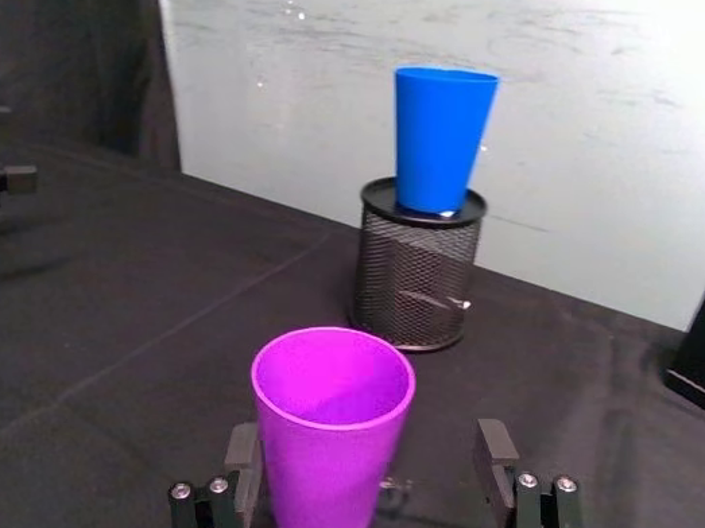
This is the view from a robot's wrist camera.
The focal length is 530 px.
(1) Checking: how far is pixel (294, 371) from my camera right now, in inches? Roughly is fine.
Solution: Approximately 9in.
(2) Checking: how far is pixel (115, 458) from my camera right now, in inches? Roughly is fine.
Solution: Approximately 10in.
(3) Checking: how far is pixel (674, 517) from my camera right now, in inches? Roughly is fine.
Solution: Approximately 10in.
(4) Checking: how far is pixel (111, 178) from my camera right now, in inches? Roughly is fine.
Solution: Approximately 25in.
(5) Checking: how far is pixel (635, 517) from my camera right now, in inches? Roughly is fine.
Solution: Approximately 10in.
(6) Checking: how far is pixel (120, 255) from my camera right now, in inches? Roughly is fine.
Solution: Approximately 18in.
